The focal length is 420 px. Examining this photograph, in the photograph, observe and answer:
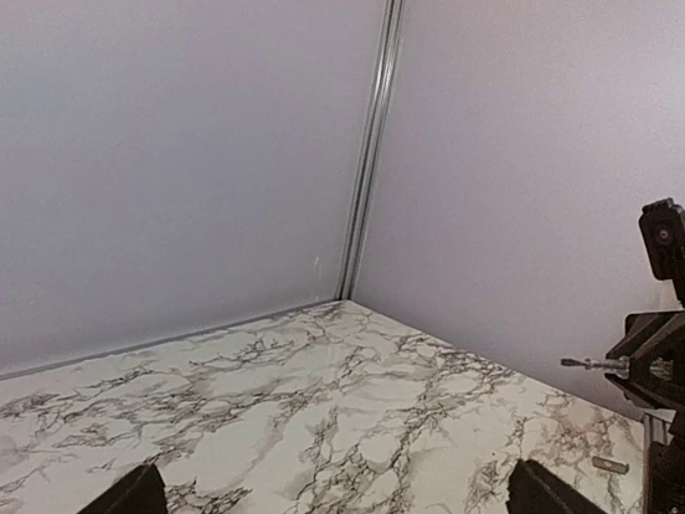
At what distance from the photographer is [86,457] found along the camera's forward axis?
0.34 m

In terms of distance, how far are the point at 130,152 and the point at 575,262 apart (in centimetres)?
76.6

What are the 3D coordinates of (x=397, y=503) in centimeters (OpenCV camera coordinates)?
(5.8, 25.3, 37.9)

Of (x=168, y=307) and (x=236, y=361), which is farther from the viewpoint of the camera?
(x=168, y=307)

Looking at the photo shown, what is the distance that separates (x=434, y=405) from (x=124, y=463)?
16.91 inches

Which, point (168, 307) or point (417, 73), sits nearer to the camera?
point (168, 307)

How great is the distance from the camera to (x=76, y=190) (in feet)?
1.61

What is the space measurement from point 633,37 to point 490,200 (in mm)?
438

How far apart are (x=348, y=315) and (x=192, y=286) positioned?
1.106 ft

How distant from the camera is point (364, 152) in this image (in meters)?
0.95

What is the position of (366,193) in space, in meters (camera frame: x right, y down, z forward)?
(0.056, -0.148, 0.966)

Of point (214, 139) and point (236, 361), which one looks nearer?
point (236, 361)

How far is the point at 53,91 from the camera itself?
1.407 feet

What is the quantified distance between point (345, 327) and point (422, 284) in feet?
0.67

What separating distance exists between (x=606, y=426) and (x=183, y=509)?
639 millimetres

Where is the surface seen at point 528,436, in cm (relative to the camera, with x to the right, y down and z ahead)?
(27.0, 25.6, 52.8)

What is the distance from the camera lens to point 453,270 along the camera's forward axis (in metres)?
0.85

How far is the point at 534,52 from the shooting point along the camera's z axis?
0.70m

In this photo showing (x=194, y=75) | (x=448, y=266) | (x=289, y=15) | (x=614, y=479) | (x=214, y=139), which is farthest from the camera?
(x=448, y=266)

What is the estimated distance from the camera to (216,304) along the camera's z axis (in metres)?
0.73

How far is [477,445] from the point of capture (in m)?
0.50

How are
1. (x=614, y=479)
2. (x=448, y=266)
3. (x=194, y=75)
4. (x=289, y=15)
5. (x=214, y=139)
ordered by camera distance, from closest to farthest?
(x=614, y=479) < (x=194, y=75) < (x=214, y=139) < (x=289, y=15) < (x=448, y=266)

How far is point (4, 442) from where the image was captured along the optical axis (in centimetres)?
31.8
